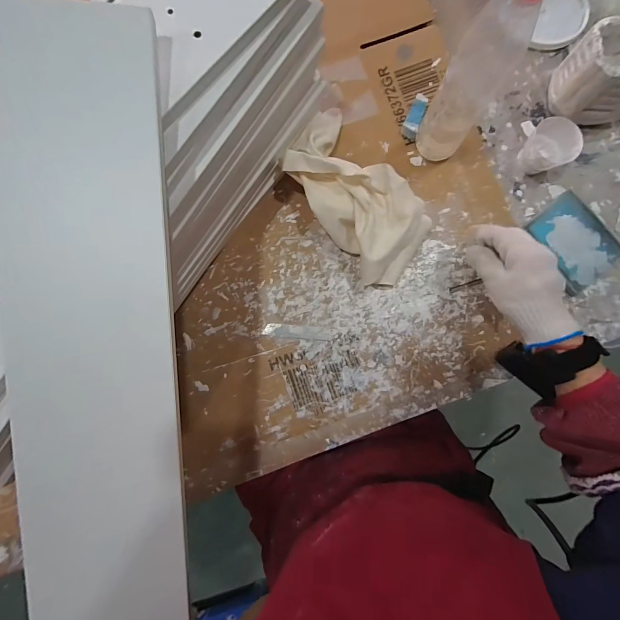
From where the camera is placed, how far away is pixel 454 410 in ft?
4.20

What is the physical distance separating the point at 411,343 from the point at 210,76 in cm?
36.8

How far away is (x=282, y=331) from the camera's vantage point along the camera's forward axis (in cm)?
42.0

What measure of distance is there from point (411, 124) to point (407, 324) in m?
0.28

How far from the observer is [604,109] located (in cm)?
41.8

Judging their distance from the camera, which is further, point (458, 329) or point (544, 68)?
point (544, 68)

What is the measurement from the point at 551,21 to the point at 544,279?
0.45 meters

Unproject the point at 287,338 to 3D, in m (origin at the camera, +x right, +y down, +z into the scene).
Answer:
(-0.030, 0.040, 0.418)

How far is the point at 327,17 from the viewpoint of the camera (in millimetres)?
452

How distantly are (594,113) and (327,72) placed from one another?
1.252ft

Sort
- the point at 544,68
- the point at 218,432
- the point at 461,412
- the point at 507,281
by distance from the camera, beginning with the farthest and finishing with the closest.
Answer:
the point at 461,412 → the point at 544,68 → the point at 218,432 → the point at 507,281

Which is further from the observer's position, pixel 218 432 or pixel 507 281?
pixel 218 432

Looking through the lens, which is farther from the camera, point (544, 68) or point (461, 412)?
point (461, 412)

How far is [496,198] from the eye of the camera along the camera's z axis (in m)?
0.43

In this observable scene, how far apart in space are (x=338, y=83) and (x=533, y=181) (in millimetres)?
317

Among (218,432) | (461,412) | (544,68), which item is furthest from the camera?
(461,412)

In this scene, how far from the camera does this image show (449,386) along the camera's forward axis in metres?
0.42

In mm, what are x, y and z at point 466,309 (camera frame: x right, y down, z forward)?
(215, 0, 418)

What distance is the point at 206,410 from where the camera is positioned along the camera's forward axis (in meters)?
0.41

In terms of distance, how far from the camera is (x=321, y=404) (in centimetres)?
40.8

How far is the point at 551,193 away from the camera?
1.450 feet

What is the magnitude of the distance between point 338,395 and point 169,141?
1.111ft

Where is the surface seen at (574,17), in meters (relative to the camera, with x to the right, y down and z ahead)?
(0.398, -0.439, 0.456)
